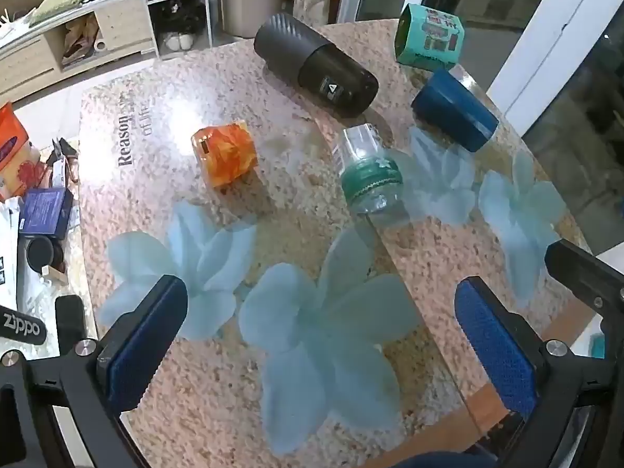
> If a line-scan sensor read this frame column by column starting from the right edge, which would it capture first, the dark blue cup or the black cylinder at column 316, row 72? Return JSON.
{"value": "the dark blue cup"}
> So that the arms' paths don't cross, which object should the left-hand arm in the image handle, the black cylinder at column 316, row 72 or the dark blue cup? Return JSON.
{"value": "the black cylinder"}
